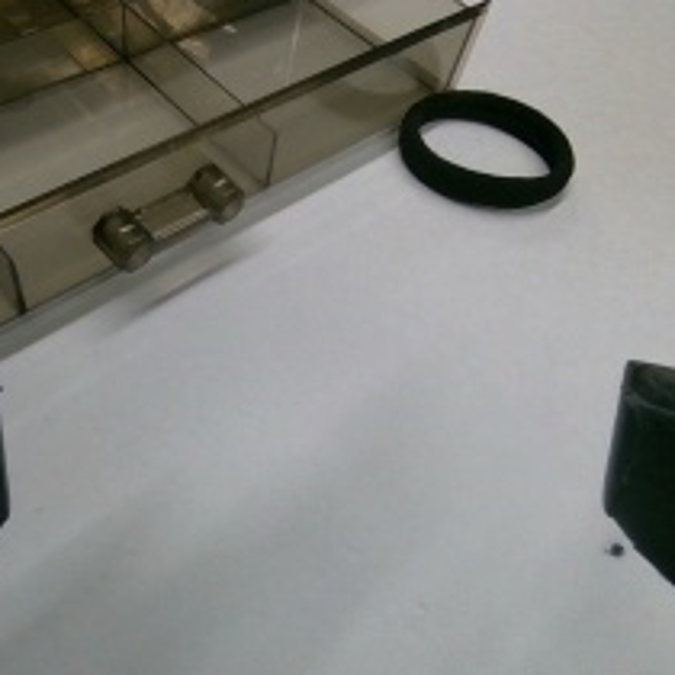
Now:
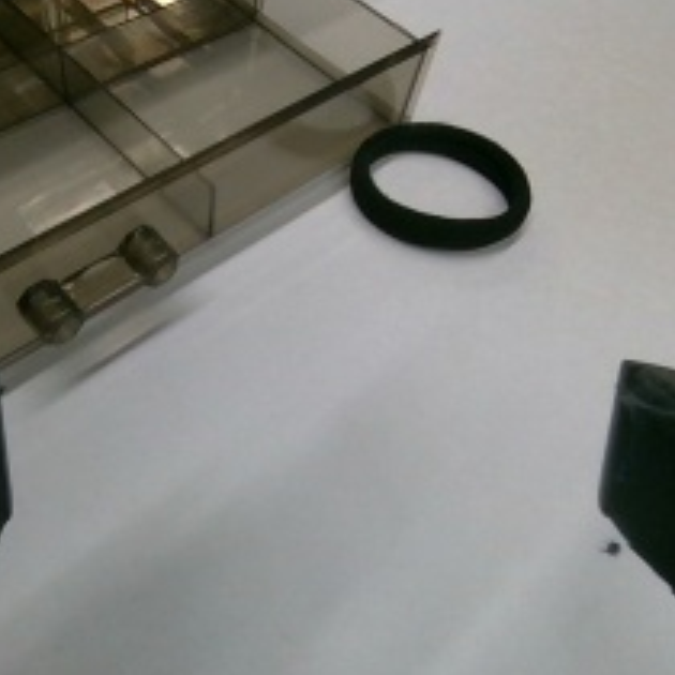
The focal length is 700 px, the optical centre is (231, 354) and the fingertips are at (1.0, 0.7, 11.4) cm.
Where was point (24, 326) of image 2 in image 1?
[97, 253]
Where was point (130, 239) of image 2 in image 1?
[198, 176]
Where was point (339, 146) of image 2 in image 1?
[387, 110]
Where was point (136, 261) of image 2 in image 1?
[205, 197]
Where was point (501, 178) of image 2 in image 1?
[544, 146]
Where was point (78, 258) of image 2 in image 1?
[149, 190]
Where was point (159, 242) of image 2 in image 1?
[225, 181]
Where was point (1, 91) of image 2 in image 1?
[67, 42]
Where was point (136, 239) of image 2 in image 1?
[204, 176]
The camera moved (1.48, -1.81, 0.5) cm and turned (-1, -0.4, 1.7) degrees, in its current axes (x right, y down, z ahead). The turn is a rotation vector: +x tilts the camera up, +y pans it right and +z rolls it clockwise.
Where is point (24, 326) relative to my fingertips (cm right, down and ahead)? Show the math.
Match in image 1: (97, 253)
Lens distortion: small
Corrected for the turn = (97, 253) rotated by (1, 0.4, -1.7) degrees = (99, 245)
Shift in y = 245 − 326 = -81 px
Pixels from centre = 245 − 354 = -109 px
Depth = (focal length × move down − pixels from centre × move ahead) / shift = (700 × (-1.81) − (-109) × 0.5) / (-81) = (-1267 − (-54.5)) / (-81) = -1212.5 / (-81) = 15.0 cm
Right of the camera = (x − centre x) × depth / focal length = (24 − 231) × 15.0 / 700 = -4.4 cm
Down from the camera = (y − centre y) × depth / focal length = (326 − 354) × 15.0 / 700 = -0.6 cm
From the fingertips = (right, down, depth) − fingertips = (-4.4, -0.6, 15.0) − (1.0, 0.7, 11.4) = (-5.4, -1.3, 3.6) cm
Between the fingers? no
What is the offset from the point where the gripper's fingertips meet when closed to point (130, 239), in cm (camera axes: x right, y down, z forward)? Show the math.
Match in image 1: (198, 176)
Lens distortion: small
Corrected for the turn = (198, 176) rotated by (1, 0.4, -1.7) degrees = (197, 164)
Shift in y = 164 − 239 = -75 px
Pixels from centre = 164 − 354 = -190 px
Depth = (focal length × move down − pixels from centre × move ahead) / shift = (700 × (-1.81) − (-190) × 0.5) / (-75) = (-1267 − (-95)) / (-75) = -1172 / (-75) = 15.6 cm
Right of the camera = (x − centre x) × depth / focal length = (130 − 231) × 15.6 / 700 = -2.3 cm
Down from the camera = (y − centre y) × depth / focal length = (239 − 354) × 15.6 / 700 = -2.6 cm
From the fingertips = (right, down, depth) − fingertips = (-2.3, -2.6, 15.6) − (1.0, 0.7, 11.4) = (-3.3, -3.3, 4.2) cm
Between the fingers? no
